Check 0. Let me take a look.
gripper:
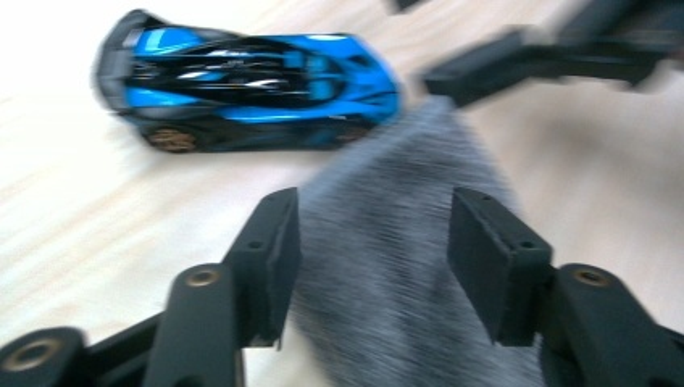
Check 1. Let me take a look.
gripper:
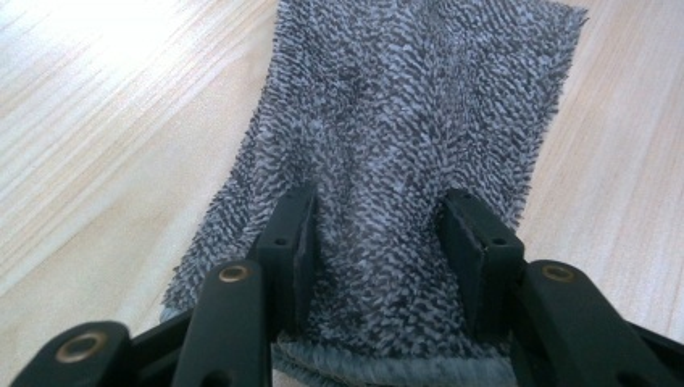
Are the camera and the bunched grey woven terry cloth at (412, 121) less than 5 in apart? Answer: yep
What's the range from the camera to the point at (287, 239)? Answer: about 2.9 in
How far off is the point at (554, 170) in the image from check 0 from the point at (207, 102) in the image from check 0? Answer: about 7.8 in
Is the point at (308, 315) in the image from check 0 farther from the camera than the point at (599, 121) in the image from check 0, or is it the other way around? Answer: the point at (599, 121) in the image from check 0
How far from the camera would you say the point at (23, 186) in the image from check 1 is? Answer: about 4.9 in
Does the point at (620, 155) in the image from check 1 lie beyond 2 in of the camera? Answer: yep
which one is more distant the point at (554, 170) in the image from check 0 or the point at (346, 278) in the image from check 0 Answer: the point at (554, 170) in the image from check 0
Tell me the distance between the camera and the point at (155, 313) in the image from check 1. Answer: about 4.0 in
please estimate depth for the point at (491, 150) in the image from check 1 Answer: about 4.3 in
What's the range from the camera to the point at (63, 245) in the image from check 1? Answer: about 4.6 in
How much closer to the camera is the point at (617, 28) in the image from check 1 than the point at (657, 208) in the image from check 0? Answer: 2.2 in
